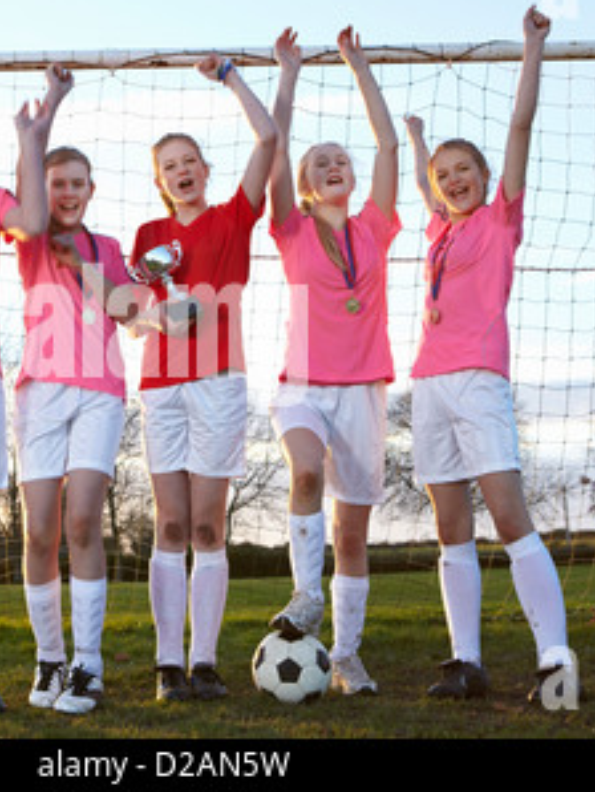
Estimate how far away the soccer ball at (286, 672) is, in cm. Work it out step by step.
Endpoints: (250, 667), (331, 667)
True size ≈ 29.9 cm
Apparent size = 331 - 250 = 81 px
Focal length ≈ 1120 px
Depth = focal length * true size / apparent size = 1120 * 29.9 / 81 = 413.4 cm
